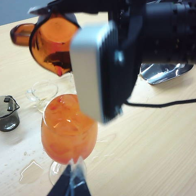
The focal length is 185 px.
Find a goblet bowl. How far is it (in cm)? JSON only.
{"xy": [69, 132], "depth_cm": 20.5}
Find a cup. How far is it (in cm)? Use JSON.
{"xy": [52, 43], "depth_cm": 19.2}
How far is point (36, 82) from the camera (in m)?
0.522
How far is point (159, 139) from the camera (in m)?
0.445
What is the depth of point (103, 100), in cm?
12.1
